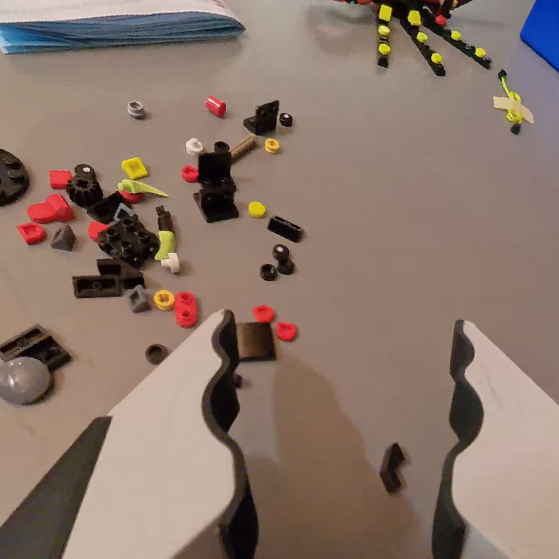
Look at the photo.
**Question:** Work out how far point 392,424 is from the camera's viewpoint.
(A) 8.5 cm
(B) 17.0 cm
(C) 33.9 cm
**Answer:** (B)

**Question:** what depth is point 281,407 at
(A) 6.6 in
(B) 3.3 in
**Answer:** (A)

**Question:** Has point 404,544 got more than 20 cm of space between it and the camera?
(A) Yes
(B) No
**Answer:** (B)

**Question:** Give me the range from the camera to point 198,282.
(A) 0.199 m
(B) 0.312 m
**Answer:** (A)

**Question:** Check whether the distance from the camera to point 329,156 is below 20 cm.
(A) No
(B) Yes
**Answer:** (A)

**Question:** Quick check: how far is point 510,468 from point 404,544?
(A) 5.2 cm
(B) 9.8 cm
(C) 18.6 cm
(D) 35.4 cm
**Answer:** (B)

